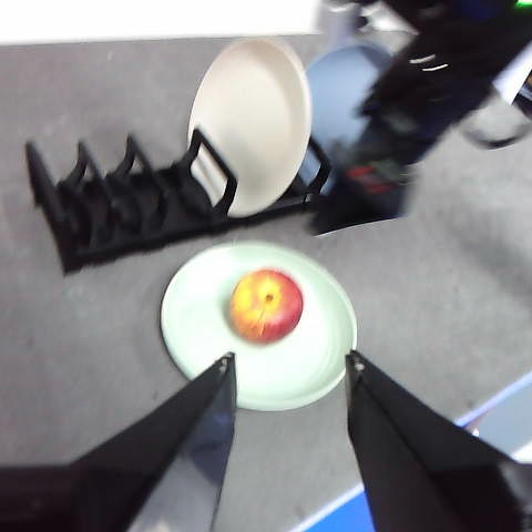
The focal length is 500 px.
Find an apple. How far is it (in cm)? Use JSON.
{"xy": [267, 305], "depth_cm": 47.4}
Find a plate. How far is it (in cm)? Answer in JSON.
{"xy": [195, 343], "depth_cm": 49.8}
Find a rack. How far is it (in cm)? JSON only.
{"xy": [95, 211], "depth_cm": 55.7}
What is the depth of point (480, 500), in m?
0.06
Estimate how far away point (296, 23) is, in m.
1.02
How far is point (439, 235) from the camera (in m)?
0.70
